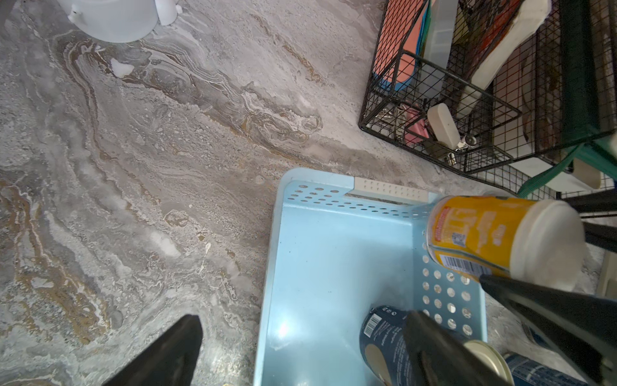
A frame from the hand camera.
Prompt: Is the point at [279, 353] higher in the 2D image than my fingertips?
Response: No

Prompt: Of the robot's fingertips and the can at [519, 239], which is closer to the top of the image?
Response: The can at [519, 239]

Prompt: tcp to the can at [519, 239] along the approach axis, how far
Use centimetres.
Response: 4.1 centimetres

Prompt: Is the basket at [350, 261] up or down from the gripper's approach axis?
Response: Down

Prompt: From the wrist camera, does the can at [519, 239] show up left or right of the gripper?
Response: Right

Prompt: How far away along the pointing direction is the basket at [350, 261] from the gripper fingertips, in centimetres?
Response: 13.7 centimetres

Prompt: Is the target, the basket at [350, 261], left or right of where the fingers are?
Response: Right

